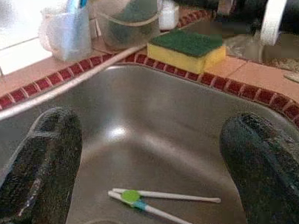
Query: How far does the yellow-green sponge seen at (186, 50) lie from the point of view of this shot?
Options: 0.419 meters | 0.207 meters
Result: 0.419 meters
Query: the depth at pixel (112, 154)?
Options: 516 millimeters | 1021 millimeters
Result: 516 millimeters
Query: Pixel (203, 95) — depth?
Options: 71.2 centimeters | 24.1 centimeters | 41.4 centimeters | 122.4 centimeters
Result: 41.4 centimeters
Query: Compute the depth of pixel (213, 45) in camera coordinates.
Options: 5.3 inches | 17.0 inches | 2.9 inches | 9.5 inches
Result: 17.0 inches
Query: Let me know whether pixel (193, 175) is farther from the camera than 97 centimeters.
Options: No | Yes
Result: No
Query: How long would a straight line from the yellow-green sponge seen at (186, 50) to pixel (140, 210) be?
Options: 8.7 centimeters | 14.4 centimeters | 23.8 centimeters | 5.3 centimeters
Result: 23.8 centimeters
